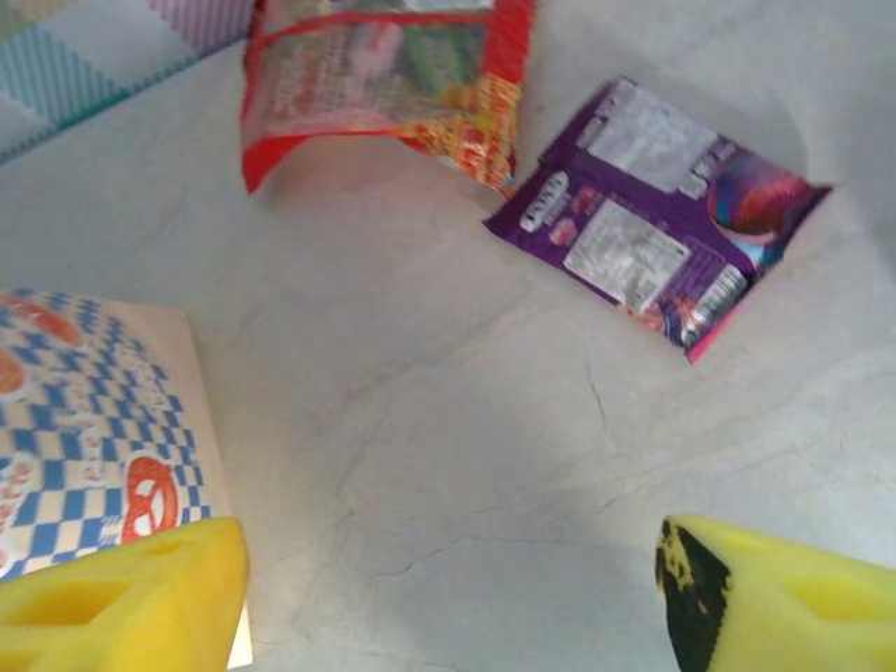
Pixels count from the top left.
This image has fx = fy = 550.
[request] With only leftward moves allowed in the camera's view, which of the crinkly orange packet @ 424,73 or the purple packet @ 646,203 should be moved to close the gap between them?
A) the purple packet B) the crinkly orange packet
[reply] A
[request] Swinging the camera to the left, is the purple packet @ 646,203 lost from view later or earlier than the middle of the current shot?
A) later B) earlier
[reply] B
